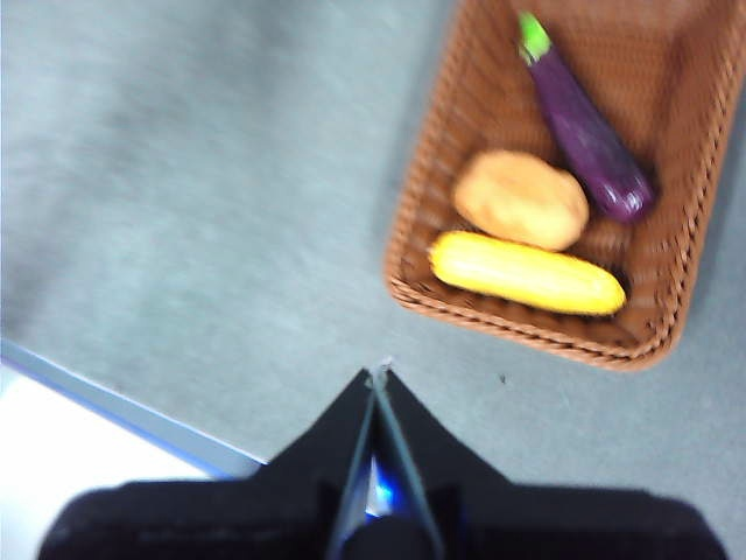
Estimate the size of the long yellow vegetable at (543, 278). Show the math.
True size ≈ 13.4 cm
Edge pixels: (432, 252), (624, 298)
Apparent size = √((624 − 432)² + (298 − 252)²) = 197 px
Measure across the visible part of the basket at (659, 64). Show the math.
True size ≈ 19.3 cm
Edge pixels: (424, 121), (715, 194)
Apparent size = √((715 − 424)² + (194 − 121)²) = 300 px
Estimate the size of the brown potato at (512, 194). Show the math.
True size ≈ 9.0 cm
Edge pixels: (465, 171), (582, 230)
Apparent size = √((582 − 465)² + (230 − 171)²) = 131 px
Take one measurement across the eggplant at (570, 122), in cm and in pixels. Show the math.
True size ≈ 3.3 cm
Edge pixels: (554, 133), (594, 106)
Apparent size = √((594 − 554)² + (133 − 106)²) = 48 px
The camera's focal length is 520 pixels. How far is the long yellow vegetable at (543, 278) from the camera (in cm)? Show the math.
Distance = focal length × true size ÷ apparent size = 520 × 13.4 ÷ 197 = 35.4 cm
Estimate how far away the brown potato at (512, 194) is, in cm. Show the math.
Distance = focal length × true size ÷ apparent size = 520 × 9.0 ÷ 131 = 35.7 cm
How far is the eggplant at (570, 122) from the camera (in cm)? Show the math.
Distance = focal length × true size ÷ apparent size = 520 × 3.3 ÷ 48 = 35.8 cm
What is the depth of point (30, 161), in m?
0.57
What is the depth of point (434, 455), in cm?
8.7
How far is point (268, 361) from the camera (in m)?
0.45
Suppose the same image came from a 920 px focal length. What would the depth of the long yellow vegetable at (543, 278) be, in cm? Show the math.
Distance = focal length × true size ÷ apparent size = 920 × 13.4 ÷ 197 = 62.6 cm
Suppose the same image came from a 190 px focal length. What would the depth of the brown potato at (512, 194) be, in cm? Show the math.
Distance = focal length × true size ÷ apparent size = 190 × 9.0 ÷ 131 = 13.1 cm
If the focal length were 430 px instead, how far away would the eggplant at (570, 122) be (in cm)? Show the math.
Distance = focal length × true size ÷ apparent size = 430 × 3.3 ÷ 48 = 29.6 cm
